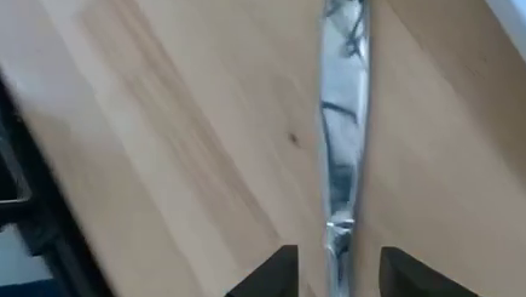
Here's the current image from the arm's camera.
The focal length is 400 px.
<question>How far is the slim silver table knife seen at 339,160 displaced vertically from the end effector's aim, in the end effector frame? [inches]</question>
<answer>up 0.5 inches</answer>
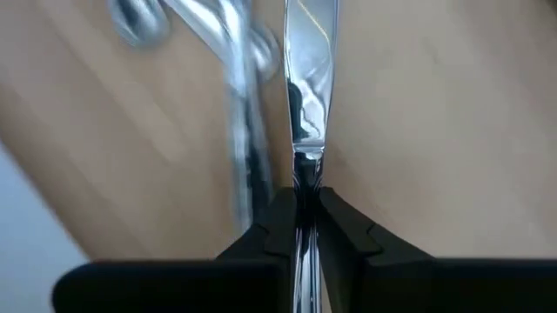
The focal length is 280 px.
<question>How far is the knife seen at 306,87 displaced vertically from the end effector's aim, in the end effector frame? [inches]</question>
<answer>up 1.7 inches</answer>
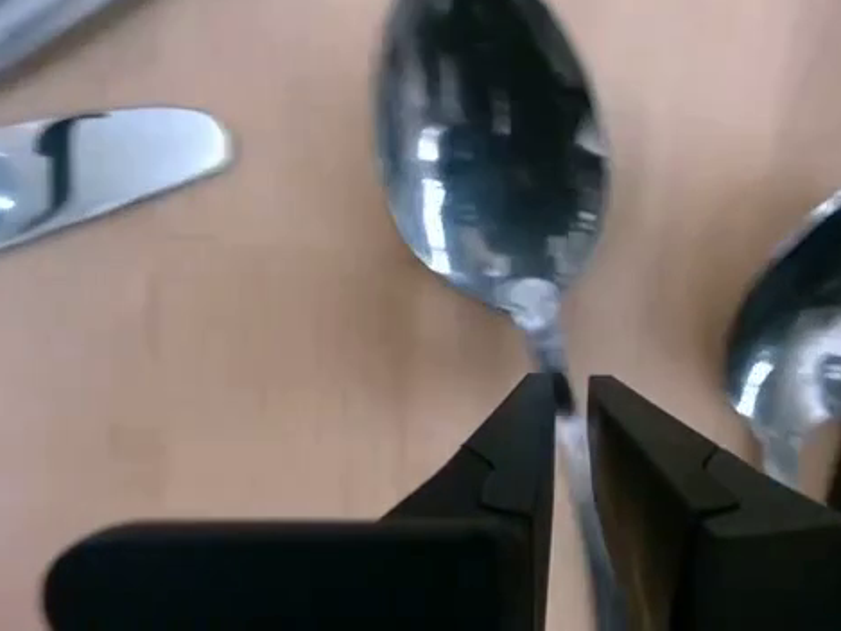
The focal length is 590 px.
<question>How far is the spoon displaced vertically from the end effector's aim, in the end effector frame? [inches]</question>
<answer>up 1.8 inches</answer>
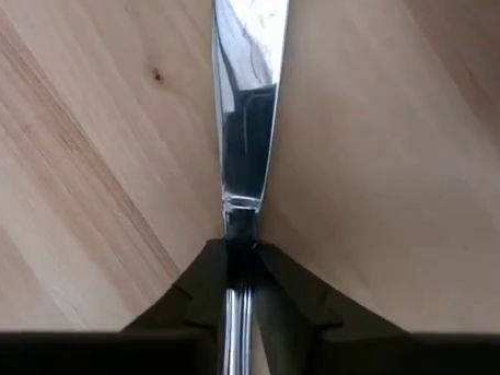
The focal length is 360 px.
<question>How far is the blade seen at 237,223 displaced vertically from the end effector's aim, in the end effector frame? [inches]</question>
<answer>up 0.8 inches</answer>
